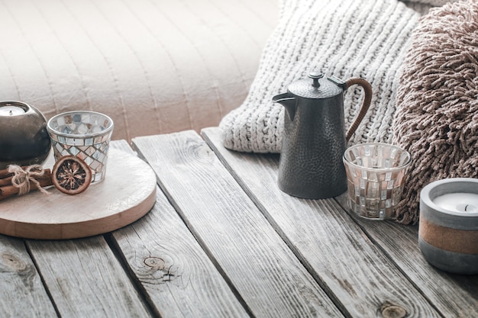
1. What depth does the camera see the dried orange slice at (71, 175) at (m)?
approx. 1.65m
2. Work out how far the glass votive holder at (375, 178) is from the camera's viewpoint. I need it in m.
approx. 1.61m
3. Of the two, the spot at (55, 94) and the pot handle at (363, 104), which one is farther back?
the spot at (55, 94)
4. The glass votive holder at (375, 178) to the pot handle at (363, 104), how far (m)?
approx. 0.14m
5. distance camera the black metal coffee pot at (317, 135)
I need it in m.
approx. 1.65m
